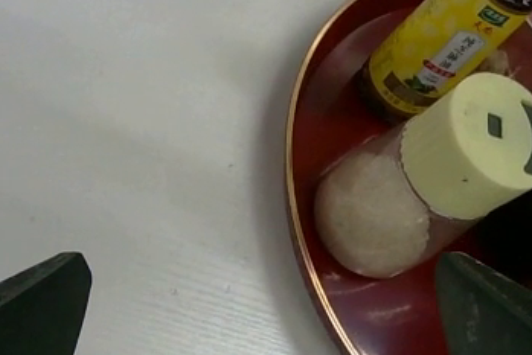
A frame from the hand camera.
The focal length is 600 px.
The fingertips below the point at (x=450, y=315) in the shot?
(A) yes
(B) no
B
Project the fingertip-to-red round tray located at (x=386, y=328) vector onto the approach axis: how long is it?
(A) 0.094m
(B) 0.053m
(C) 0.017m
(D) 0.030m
B
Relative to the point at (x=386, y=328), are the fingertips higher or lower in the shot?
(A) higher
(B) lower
A
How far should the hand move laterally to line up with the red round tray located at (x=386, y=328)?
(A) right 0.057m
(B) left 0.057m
A
